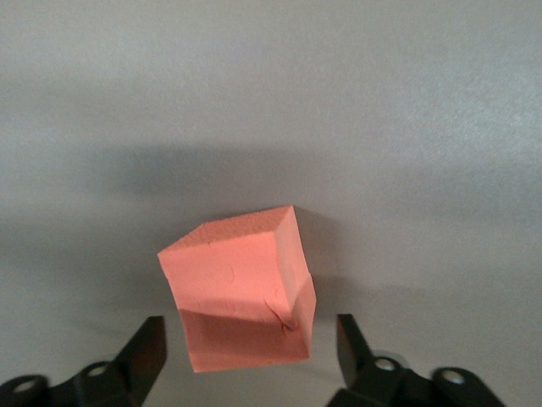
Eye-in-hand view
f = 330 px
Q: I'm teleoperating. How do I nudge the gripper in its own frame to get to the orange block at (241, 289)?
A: Move the gripper 0.3 cm to the left, 2.4 cm up and 1.5 cm back.
